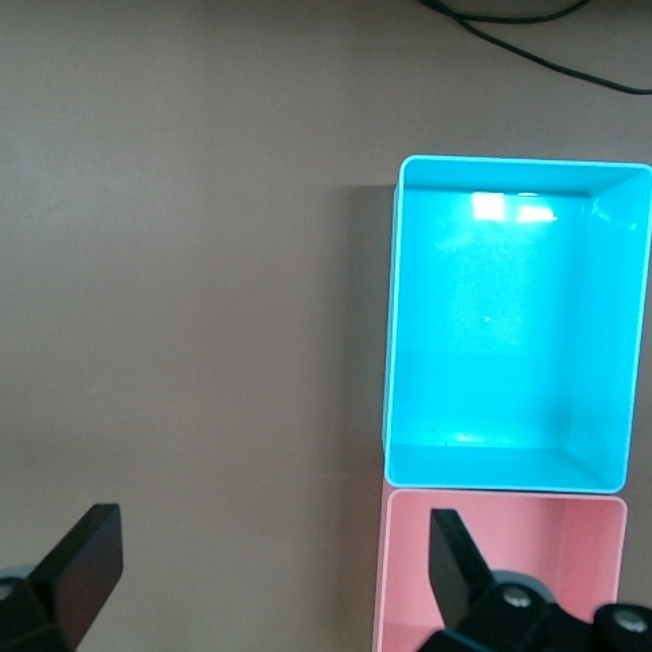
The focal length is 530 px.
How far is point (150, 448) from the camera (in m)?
0.617
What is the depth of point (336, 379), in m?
0.608
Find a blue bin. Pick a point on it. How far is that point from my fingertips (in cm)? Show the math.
Where the fingertips would meet: at (279, 519), depth ≈ 16.4 cm
Blue bin: at (520, 257), depth ≈ 59.4 cm
Forward = object depth - fingertip depth = 59.4 - 16.4 = 43.0 cm
Right of the fingertips ≈ 24.5 cm
Down from the fingertips ≈ -14.0 cm
Total distance = √(forward² + right² + down²) = √(43.0² + 24.5² + (-14.0)²) = 51.4 cm
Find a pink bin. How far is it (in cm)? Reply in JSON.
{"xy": [563, 539], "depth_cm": 62.2}
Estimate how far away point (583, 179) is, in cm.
52.9
